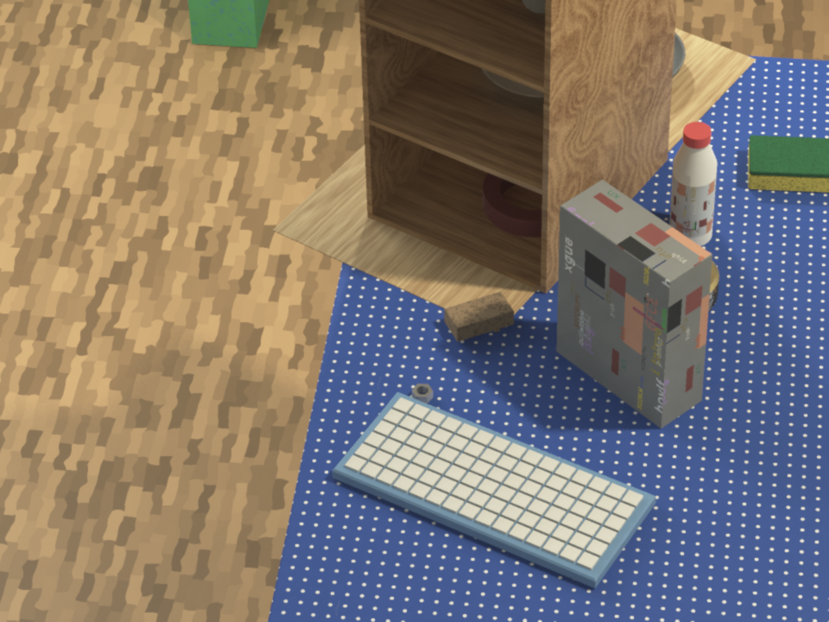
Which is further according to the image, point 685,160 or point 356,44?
point 356,44

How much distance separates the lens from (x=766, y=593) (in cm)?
275.3

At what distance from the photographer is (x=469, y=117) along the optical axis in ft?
10.05

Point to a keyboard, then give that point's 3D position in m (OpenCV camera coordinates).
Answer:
[496,489], at (0.082, 0.179, 2.839)

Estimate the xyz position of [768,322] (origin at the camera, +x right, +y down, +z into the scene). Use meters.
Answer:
(0.379, 0.012, 3.030)

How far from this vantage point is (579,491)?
2.83 metres

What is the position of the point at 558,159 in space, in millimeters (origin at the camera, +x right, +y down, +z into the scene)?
(150, -158, 2960)

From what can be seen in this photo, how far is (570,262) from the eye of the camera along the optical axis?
2898mm

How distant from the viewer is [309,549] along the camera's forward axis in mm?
2806

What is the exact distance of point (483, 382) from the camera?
2.97 metres

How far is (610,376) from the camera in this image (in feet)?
9.65

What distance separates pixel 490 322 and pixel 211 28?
198.7cm

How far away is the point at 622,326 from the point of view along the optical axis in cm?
288.1

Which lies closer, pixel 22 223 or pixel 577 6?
pixel 577 6

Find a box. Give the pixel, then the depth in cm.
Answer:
[632,302], 284.5 cm

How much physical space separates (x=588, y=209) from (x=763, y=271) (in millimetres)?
316

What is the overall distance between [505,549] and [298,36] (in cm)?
227.3

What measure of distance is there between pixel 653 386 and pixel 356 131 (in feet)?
6.30

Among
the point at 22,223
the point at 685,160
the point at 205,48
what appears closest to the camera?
the point at 685,160
